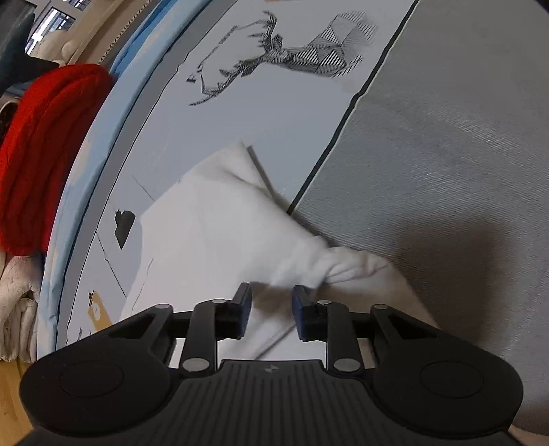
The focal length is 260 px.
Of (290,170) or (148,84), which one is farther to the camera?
(148,84)

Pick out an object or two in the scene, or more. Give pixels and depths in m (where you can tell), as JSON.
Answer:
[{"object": "grey cover", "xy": [446, 172], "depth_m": 0.139}, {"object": "folded red knit", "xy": [41, 151]}, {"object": "small white garment", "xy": [220, 223], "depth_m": 0.192}, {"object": "striped deer", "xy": [292, 58], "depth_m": 0.223}]

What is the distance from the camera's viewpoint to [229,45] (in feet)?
0.933

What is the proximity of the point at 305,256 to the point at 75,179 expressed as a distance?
57.5 cm

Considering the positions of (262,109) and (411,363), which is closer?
(411,363)

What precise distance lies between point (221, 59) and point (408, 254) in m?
0.319

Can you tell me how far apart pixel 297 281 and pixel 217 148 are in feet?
0.543

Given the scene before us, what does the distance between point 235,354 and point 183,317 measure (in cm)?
8.5

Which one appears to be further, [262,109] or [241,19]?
[241,19]

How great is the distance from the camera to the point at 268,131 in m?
0.218

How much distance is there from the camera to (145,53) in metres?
0.405

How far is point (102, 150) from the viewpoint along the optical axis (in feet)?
1.354

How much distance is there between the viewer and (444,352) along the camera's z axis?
54mm

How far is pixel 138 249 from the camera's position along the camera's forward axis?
0.291 m

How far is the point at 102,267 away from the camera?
0.343 metres

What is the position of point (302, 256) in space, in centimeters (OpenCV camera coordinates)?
(1.8, 1.5, 15.1)

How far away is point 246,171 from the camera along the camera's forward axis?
20.2 centimetres

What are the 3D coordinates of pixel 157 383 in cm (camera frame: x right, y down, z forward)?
(-2.6, 3.5, 4.7)
